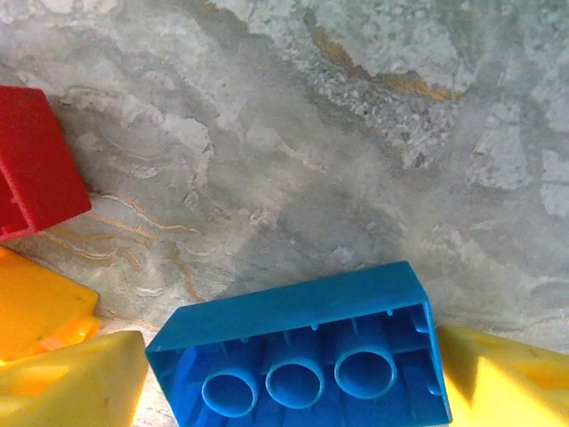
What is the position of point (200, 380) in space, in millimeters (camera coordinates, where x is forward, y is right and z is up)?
(85, -21, -41)

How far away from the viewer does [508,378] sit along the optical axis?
6.4 cm

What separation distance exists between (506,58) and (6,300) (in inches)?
5.31

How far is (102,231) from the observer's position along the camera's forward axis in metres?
0.099

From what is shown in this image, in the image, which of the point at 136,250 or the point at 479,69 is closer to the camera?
the point at 479,69

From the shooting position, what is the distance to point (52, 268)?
0.104m

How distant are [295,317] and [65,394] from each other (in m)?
0.046

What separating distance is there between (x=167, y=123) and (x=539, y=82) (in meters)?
0.087

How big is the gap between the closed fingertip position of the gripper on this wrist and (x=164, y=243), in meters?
0.045

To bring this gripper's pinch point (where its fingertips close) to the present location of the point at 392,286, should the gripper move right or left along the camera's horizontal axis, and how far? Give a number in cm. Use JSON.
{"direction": "right", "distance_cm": 2.3}

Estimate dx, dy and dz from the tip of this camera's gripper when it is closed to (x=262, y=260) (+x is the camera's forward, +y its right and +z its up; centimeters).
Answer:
(0.2, -0.7, 2.3)

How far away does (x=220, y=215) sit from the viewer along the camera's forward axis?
93mm

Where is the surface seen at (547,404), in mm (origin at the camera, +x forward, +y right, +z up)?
(56, 42, -31)

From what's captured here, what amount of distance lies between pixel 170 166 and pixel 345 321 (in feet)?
0.193

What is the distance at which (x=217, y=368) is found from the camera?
8.1cm

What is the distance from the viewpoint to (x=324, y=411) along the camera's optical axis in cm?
8.4

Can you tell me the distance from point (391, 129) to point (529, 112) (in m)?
0.030

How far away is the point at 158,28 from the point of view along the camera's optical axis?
0.081 meters

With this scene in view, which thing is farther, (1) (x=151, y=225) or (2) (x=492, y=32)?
(1) (x=151, y=225)

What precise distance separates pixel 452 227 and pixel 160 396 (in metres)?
0.104

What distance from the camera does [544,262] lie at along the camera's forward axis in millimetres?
87

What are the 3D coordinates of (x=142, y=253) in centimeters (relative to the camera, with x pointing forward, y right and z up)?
(9.9, -4.1, -1.1)

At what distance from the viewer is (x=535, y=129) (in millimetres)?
78
